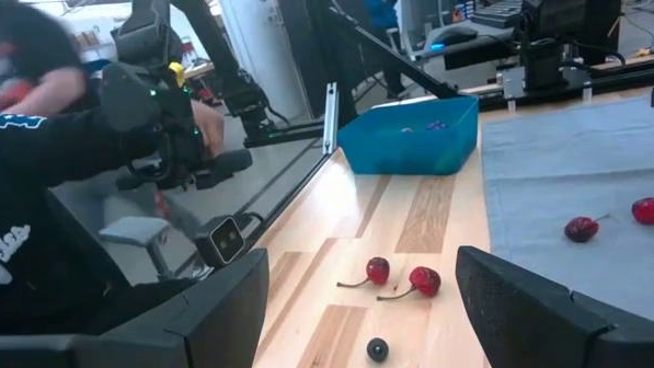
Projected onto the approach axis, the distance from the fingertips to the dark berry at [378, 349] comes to 10 cm.
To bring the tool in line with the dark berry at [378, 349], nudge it right.
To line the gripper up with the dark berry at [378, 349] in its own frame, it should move 2 cm right and 14 cm down.
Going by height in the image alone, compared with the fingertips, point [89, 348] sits lower.
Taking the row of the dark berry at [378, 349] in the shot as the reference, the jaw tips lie above it.
